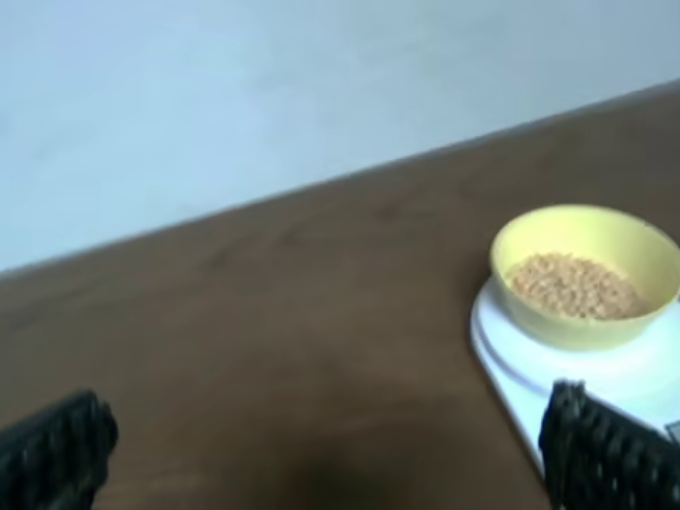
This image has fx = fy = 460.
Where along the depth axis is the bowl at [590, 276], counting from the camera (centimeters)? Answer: Around 35.0 cm.
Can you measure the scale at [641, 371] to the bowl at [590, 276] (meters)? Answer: Around 0.076 m.
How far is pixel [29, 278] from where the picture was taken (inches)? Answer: Around 21.2 in.
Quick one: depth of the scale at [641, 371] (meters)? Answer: Around 0.306 m.
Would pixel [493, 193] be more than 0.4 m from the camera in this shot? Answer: Yep.
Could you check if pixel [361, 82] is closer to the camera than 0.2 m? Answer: Nope.
